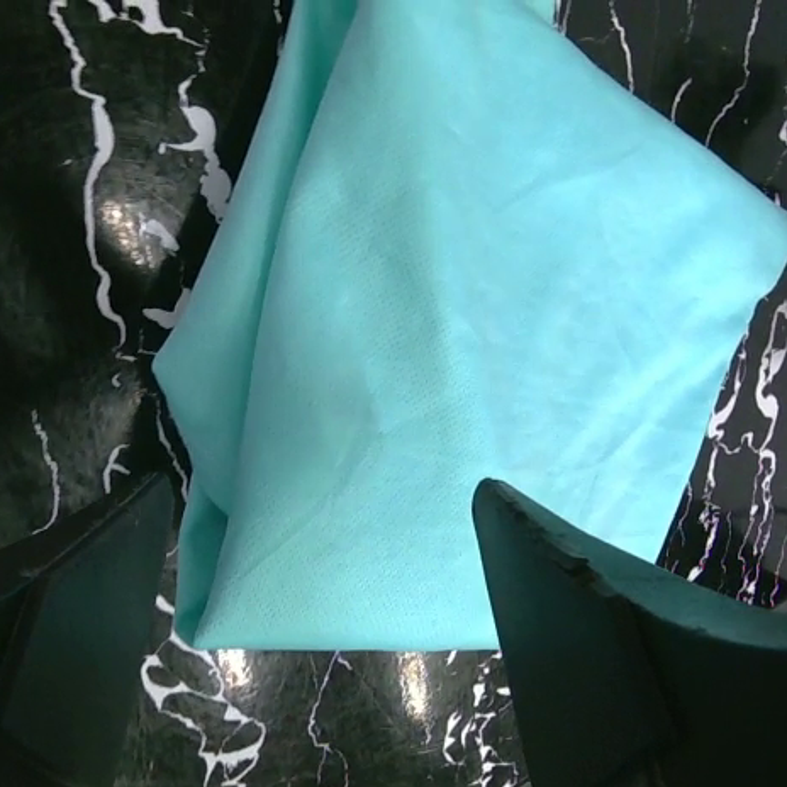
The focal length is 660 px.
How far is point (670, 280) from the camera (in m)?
0.238
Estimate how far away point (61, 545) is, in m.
0.100
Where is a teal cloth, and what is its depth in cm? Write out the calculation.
Location: (477, 272)
Endpoints: (337, 649), (574, 48)
Size in pixels = √((574 - 337)² + (649 - 48)²) = 646 px
Real size ≈ 18.4 cm
Distance = focal length × real size / size in pixels = 660 × 18.4 / 646 = 18.8 cm
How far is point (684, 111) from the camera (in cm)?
25.6
